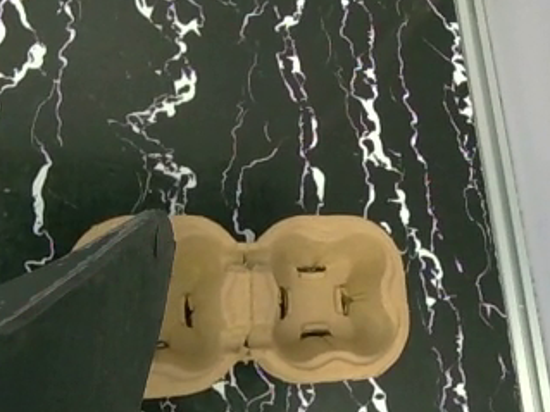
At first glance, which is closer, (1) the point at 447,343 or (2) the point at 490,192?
(1) the point at 447,343

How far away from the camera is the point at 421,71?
1.902 ft

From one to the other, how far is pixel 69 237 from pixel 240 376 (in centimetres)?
15.0

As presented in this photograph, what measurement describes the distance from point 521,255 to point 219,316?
0.908ft

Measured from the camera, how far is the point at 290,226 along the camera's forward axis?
45.1 centimetres

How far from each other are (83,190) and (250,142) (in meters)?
0.125

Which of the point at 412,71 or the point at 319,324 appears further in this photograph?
the point at 412,71

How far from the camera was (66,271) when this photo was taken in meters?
0.115

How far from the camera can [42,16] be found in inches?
20.24

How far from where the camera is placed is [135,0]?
1.751ft

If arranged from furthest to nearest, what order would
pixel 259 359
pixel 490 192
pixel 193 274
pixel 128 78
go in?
1. pixel 490 192
2. pixel 128 78
3. pixel 193 274
4. pixel 259 359

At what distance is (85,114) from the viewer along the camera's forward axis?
0.505 meters

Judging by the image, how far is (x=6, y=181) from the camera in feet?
1.585

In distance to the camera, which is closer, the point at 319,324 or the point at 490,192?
the point at 319,324

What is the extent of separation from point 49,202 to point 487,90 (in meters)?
0.375

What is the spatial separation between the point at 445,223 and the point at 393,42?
0.544 ft

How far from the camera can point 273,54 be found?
0.551 meters

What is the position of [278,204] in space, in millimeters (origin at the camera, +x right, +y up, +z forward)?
(4, 2, 522)

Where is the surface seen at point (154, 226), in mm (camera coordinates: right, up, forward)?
(-24, -4, 143)

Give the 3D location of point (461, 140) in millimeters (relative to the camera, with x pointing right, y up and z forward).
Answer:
(162, 57, 573)

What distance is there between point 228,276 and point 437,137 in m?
0.238

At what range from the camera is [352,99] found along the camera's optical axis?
558 millimetres

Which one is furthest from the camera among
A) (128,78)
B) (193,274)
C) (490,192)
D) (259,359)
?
(490,192)
